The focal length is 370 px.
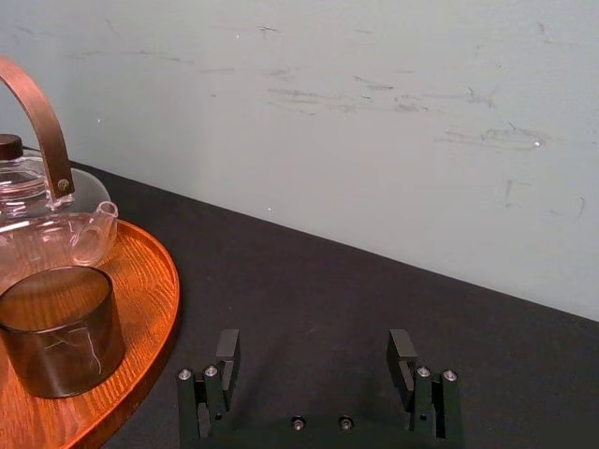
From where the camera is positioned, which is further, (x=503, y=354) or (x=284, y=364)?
(x=503, y=354)

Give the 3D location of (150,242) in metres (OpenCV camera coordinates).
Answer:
(-0.159, 0.013, 0.385)

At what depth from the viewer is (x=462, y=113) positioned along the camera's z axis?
340mm

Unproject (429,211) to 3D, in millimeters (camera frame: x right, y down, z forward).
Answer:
(135, -19, 390)

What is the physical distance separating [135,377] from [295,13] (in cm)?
35.2

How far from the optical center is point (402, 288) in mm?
372

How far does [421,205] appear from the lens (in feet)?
1.280

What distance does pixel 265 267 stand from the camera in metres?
0.384

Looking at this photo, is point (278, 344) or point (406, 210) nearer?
point (278, 344)

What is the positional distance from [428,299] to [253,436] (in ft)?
0.912

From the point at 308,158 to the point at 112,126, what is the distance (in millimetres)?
304

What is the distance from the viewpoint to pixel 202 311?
318 millimetres

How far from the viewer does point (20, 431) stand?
0.703ft

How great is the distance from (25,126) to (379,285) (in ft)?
2.087

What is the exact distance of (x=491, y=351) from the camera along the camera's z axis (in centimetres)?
30.6

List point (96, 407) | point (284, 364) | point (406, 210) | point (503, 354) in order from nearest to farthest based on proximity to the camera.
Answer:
1. point (96, 407)
2. point (284, 364)
3. point (503, 354)
4. point (406, 210)

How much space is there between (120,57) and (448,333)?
1.636 feet

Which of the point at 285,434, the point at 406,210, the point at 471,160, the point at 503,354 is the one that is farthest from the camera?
the point at 406,210

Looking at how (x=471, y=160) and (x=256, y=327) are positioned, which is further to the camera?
(x=471, y=160)

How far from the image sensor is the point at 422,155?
369mm

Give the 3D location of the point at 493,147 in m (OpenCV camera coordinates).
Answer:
(0.179, -0.077, 0.341)

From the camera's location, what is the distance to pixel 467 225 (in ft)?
1.246

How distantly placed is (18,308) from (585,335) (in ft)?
1.495
